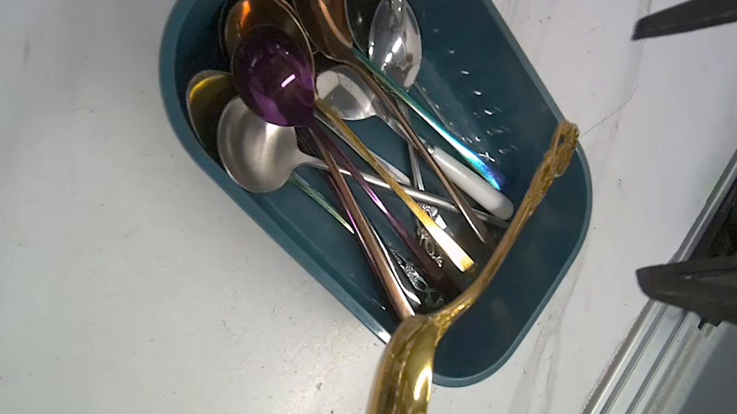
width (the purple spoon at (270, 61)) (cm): 3.9
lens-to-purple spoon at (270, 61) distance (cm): 21.6
